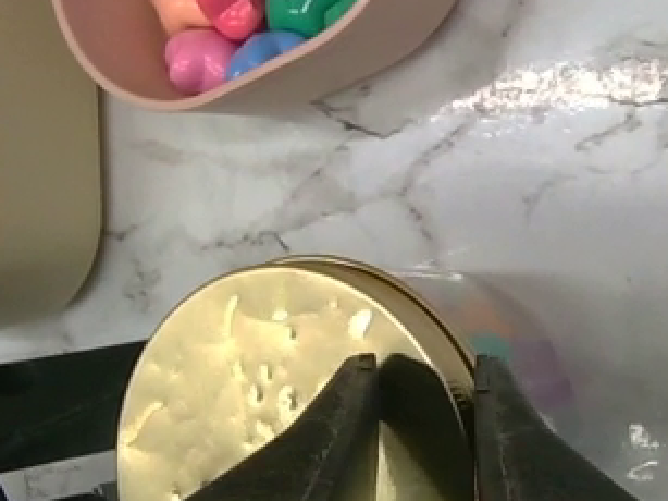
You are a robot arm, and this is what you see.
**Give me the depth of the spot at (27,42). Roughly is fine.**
242 mm

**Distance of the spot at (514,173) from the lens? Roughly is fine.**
204 mm

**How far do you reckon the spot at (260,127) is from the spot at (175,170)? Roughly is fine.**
33 mm

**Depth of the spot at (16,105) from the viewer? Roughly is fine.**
240 mm

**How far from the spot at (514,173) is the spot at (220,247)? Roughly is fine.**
92 mm

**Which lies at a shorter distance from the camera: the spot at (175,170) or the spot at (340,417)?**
the spot at (340,417)

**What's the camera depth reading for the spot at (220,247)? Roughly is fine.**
253 mm

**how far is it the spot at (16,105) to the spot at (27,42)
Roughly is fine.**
17 mm

